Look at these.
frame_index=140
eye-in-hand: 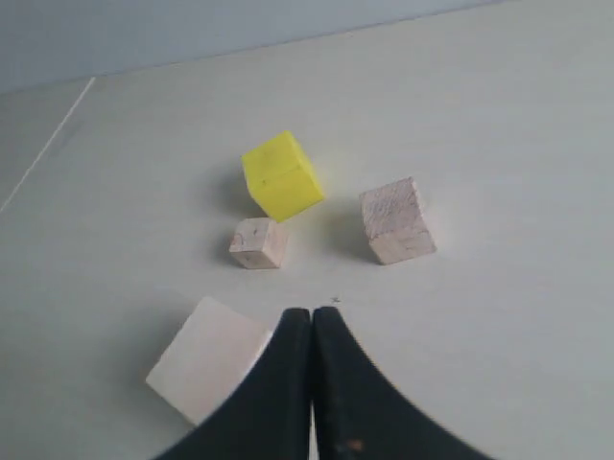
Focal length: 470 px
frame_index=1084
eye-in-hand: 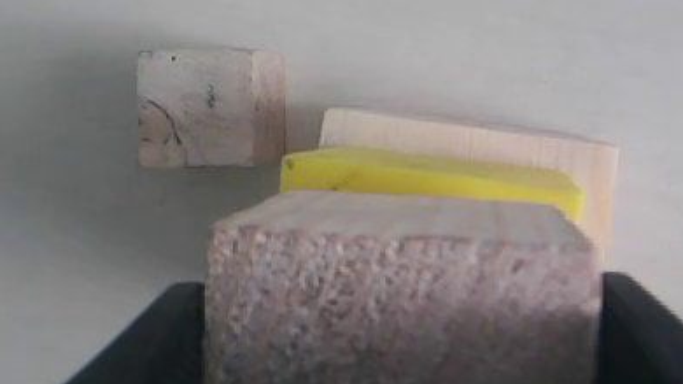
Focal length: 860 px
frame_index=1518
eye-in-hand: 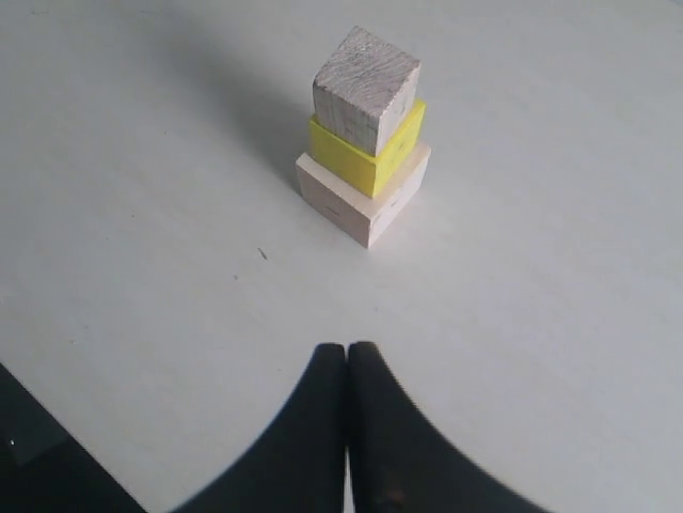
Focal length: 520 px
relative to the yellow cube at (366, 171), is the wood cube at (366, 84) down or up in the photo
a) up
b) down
a)
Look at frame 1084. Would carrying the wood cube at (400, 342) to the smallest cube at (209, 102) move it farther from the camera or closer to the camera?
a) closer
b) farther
b)
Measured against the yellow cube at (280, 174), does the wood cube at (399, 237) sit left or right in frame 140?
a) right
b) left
a)
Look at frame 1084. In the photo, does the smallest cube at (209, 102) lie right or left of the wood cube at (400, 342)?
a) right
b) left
b)
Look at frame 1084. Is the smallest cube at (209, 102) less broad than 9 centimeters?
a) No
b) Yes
b)
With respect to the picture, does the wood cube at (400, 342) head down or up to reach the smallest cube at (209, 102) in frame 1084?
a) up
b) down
a)
